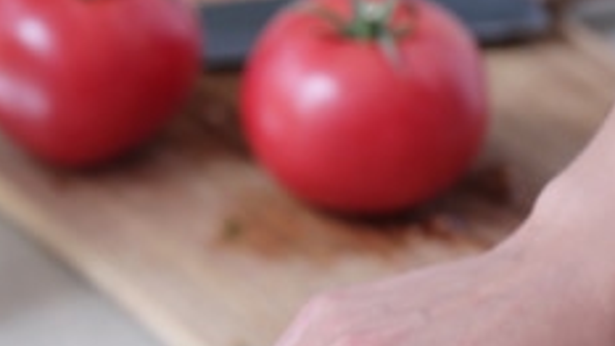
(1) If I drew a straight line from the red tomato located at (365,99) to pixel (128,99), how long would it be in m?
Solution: 0.09 m or so.
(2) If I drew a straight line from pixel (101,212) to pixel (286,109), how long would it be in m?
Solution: 0.08 m or so.
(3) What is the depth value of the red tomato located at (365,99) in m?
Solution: Estimated at 1.25 m.
